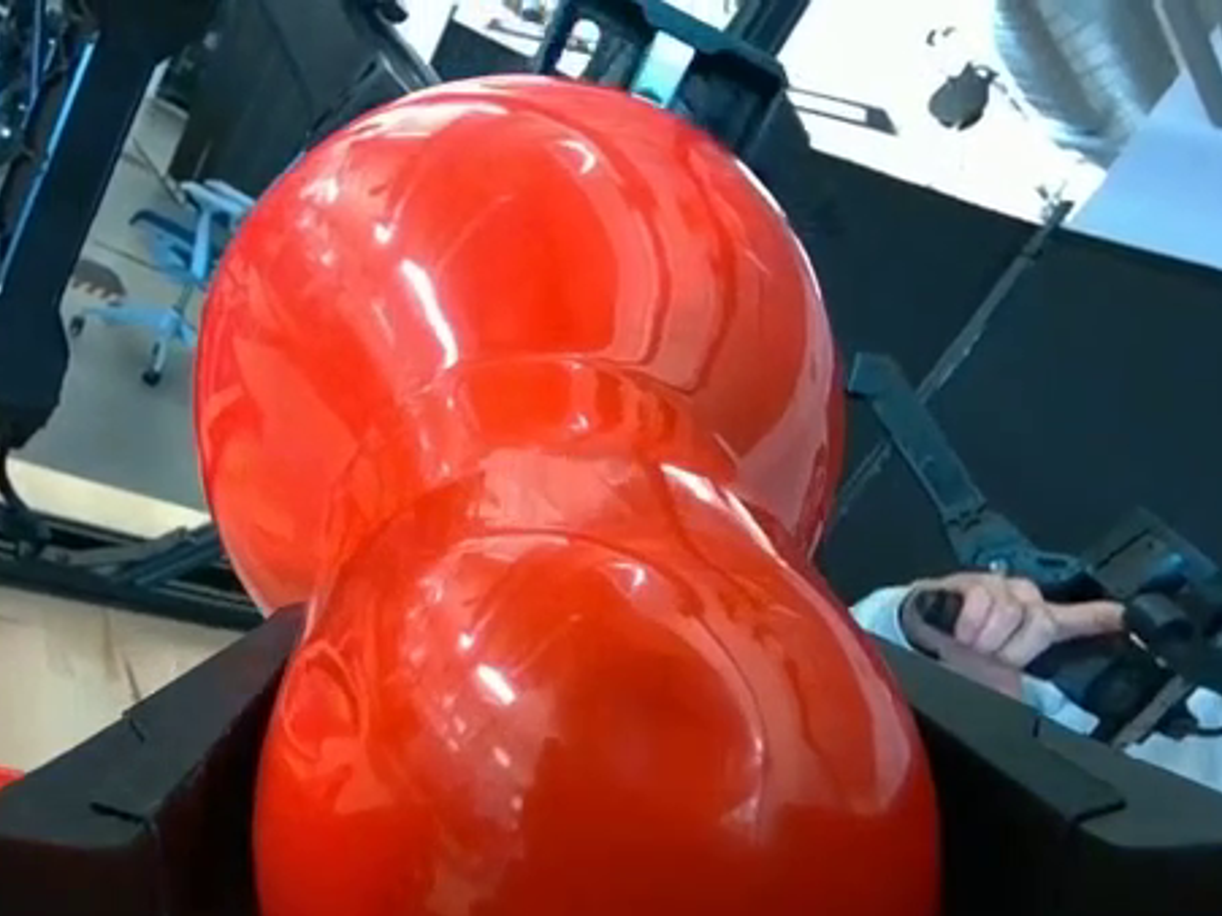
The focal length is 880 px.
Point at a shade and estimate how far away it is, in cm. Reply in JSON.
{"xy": [535, 516], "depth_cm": 7.6}
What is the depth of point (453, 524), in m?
0.08
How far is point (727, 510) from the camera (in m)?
0.08
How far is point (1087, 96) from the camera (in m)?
3.35
